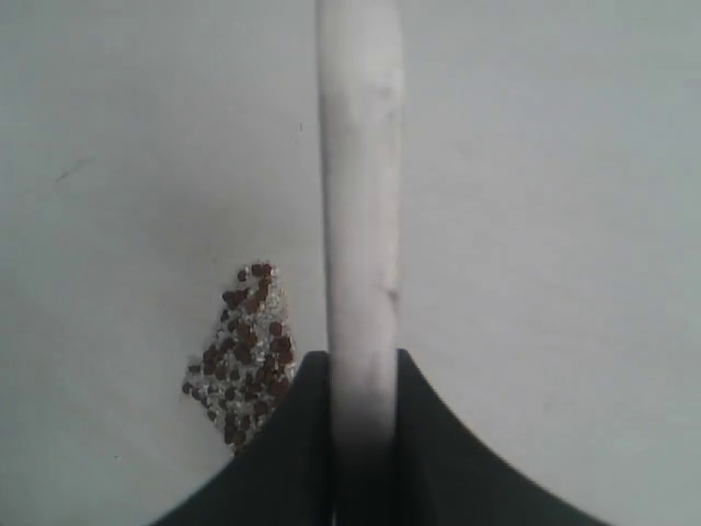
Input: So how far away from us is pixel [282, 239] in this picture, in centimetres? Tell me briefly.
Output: In camera coordinates, pixel [282, 239] has a depth of 31.8 centimetres.
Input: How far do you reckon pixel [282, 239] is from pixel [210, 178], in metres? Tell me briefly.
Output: The segment joining pixel [282, 239] and pixel [210, 178] has a length of 0.078 metres.
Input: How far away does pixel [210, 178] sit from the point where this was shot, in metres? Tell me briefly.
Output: Seen from the camera, pixel [210, 178] lies at a depth of 0.359 metres.
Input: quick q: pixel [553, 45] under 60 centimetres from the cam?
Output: yes
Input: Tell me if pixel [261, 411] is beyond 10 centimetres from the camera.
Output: yes
